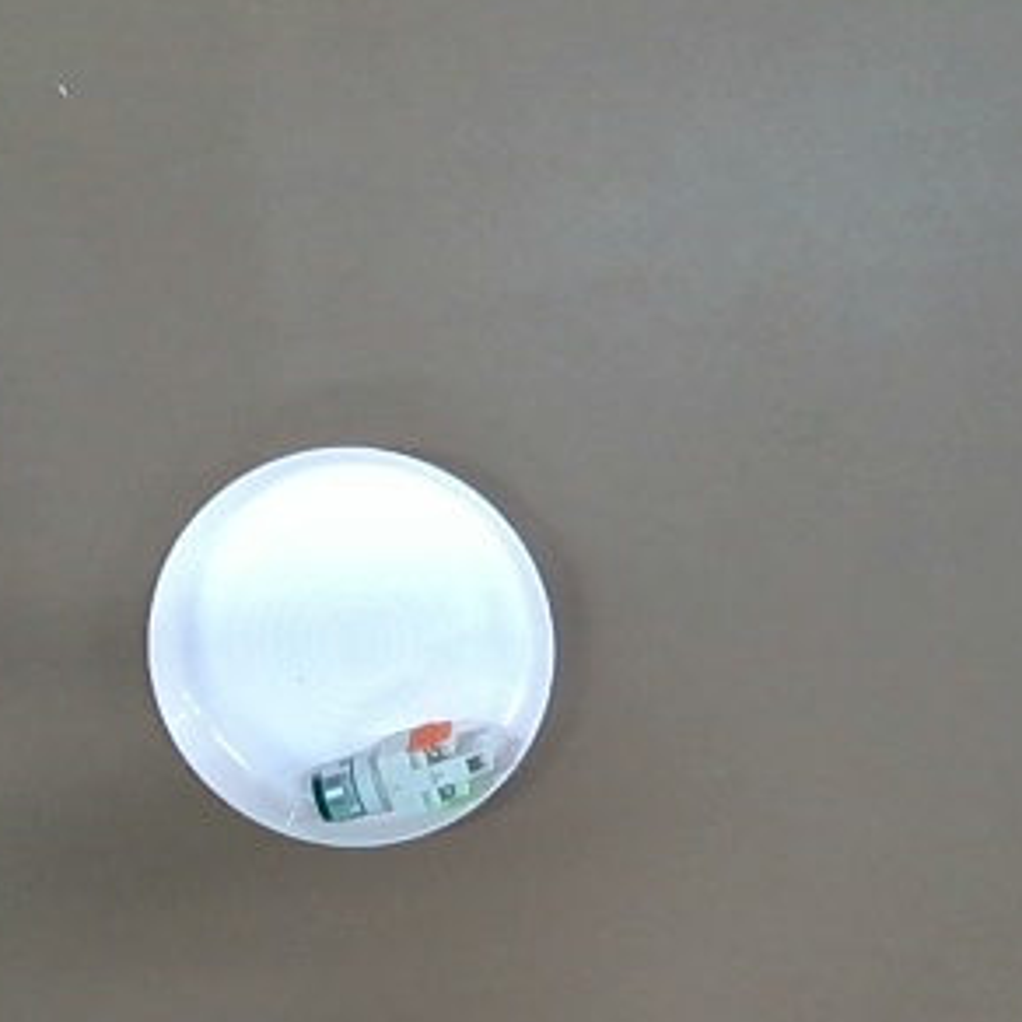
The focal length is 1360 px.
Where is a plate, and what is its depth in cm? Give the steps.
Location: (348, 600)
Opposite edges: (152, 647), (554, 647)
Apparent size = 554 − 152 = 402 px
Actual size ≈ 18.3 cm
Distance from the camera = focal length × actual size / apparent size = 1360 × 18.3 / 402 = 61.9 cm
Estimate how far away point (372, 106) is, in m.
0.596
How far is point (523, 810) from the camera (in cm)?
64.3
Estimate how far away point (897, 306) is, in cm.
60.5
